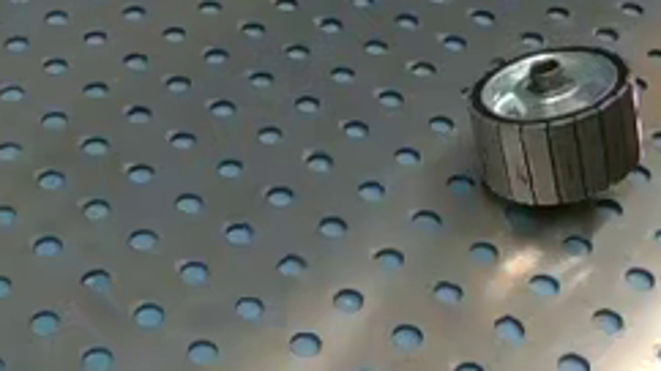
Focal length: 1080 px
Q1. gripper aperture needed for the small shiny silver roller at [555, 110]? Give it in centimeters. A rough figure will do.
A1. 4cm

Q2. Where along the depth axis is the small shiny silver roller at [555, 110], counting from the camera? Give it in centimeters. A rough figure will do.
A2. 24cm

